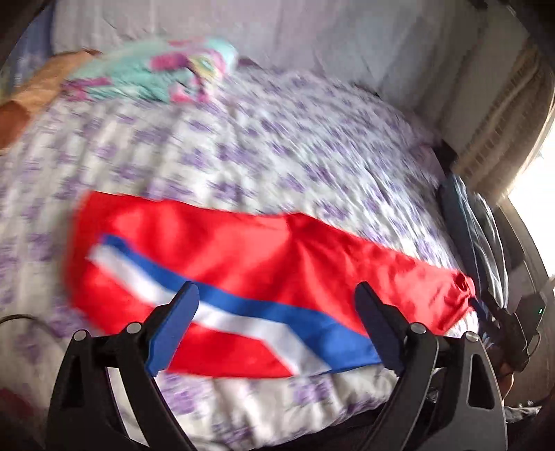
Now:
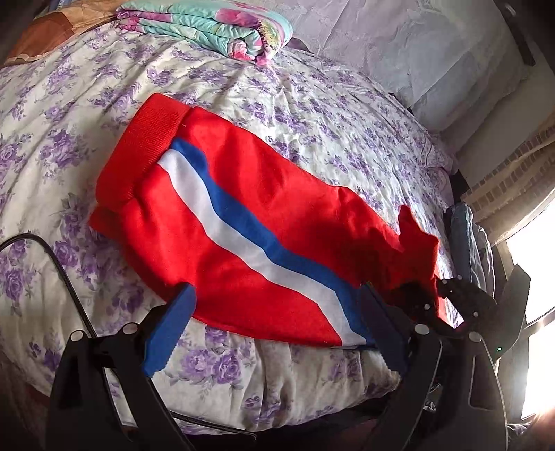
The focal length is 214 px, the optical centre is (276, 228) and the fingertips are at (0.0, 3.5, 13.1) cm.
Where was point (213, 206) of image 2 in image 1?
[145, 278]
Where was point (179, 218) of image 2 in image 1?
[117, 296]
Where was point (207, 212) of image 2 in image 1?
[140, 284]
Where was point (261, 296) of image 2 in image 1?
[206, 342]
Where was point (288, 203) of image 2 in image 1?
[222, 253]
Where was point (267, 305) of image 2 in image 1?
[213, 349]
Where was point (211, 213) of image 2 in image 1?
[145, 285]
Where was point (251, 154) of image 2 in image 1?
[174, 222]
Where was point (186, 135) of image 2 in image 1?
[107, 228]
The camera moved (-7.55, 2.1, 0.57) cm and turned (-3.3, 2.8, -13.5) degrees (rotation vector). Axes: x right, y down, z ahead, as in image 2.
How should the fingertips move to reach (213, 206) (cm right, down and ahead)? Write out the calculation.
In image 1: (145, 278)
Lens distortion: too large to triangulate
Estimated depth ≈ 13.8 cm
Right of the camera = (x - centre x) × depth / focal length = (213 - 276) × 13.8 / 214 = -4.1 cm
Down from the camera = (y - centre y) × depth / focal length = (206 - 228) × 13.8 / 214 = -1.4 cm
Offset = (right, down, depth) - fingertips = (-4.1, -1.4, 13.8) - (0.0, 3.5, 13.1) = (-4.1, -4.9, 0.7) cm
Between the fingers? no
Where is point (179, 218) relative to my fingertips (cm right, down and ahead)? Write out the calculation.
In image 1: (117, 296)
Lens distortion: too large to triangulate
Estimated depth ≈ 11.2 cm
Right of the camera ≈ -5.4 cm
Down from the camera ≈ -0.5 cm
Offset = (right, down, depth) - fingertips = (-5.4, -0.5, 11.2) - (0.0, 3.5, 13.1) = (-5.4, -4.0, -1.9) cm
Between the fingers? no
